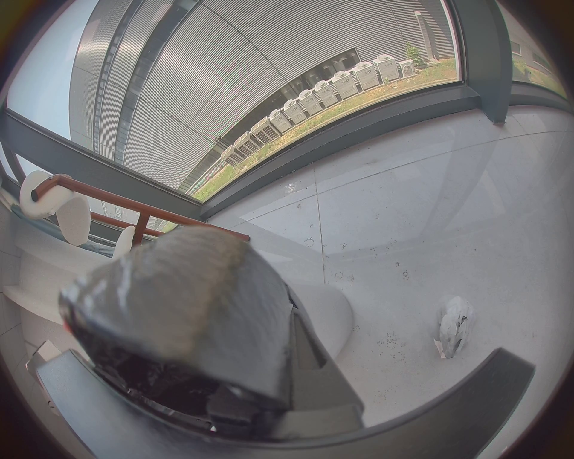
Depth estimate for point column 363, row 289, please.
32.3cm
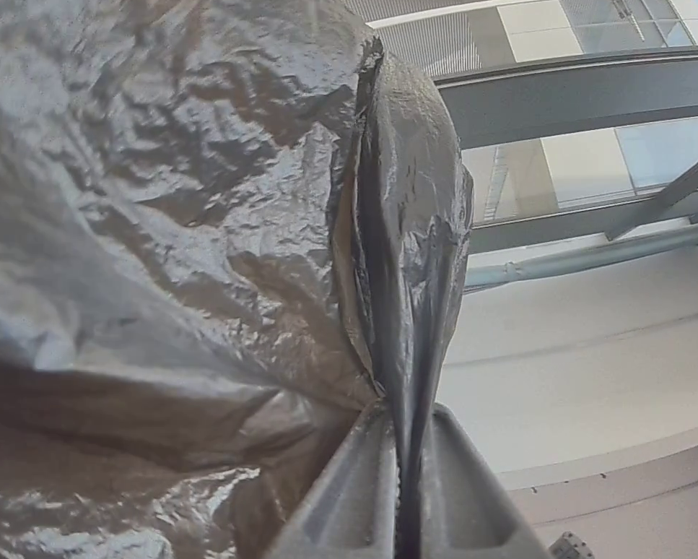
Depth estimate for point column 657, row 262, please.
257.4cm
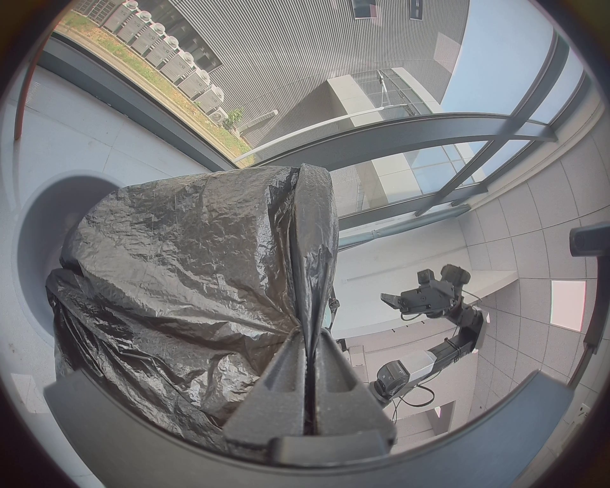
Depth estimate for point column 353, row 286, please.
279.7cm
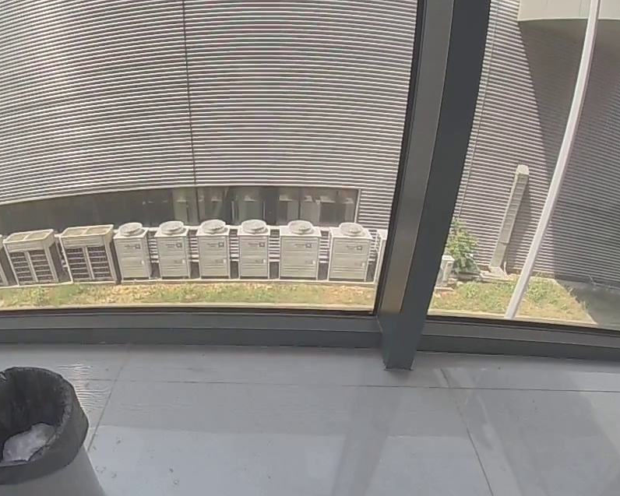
Depth estimate for point column 149, row 19, please.
76.5cm
